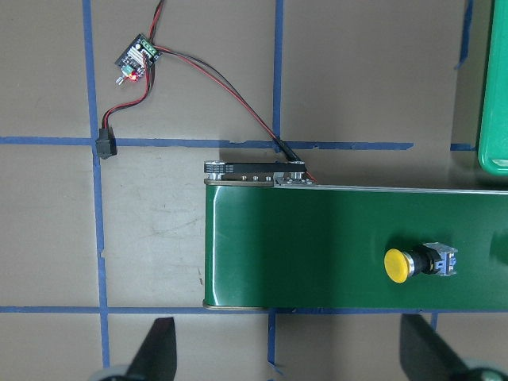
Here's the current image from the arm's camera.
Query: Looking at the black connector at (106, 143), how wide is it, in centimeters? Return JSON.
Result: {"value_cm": 2.4}
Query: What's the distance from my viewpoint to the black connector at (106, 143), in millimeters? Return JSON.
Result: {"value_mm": 469}
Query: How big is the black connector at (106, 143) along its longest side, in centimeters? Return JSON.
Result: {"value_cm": 3.8}
